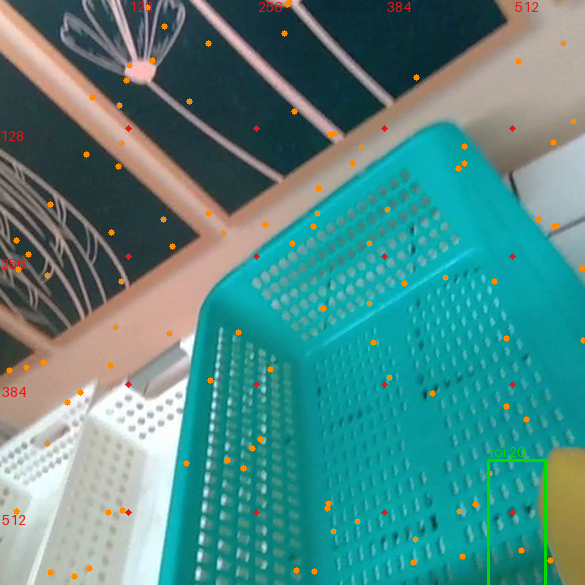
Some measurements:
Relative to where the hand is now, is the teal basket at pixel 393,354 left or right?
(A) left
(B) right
B
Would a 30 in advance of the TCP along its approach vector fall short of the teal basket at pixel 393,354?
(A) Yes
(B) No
B
